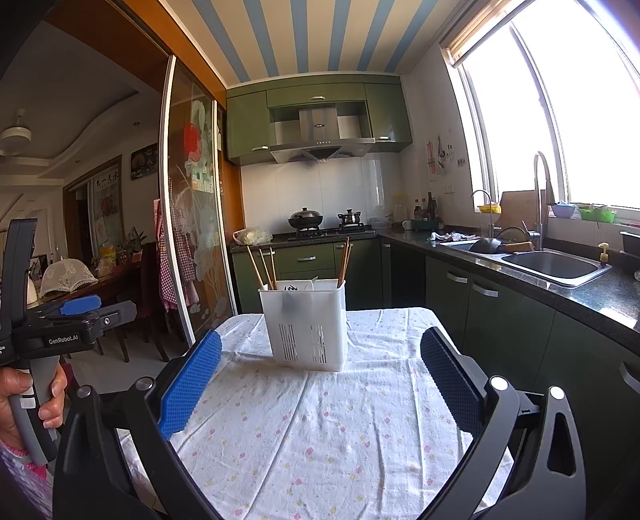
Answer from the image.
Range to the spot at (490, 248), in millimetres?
877 millimetres.

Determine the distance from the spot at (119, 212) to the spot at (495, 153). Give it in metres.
4.131 metres.

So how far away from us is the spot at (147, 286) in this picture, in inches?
60.9 inches.

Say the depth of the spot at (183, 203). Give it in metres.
1.320 metres.

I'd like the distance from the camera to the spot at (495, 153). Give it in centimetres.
120.7 centimetres.

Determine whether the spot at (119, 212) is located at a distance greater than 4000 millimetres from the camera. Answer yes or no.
No.

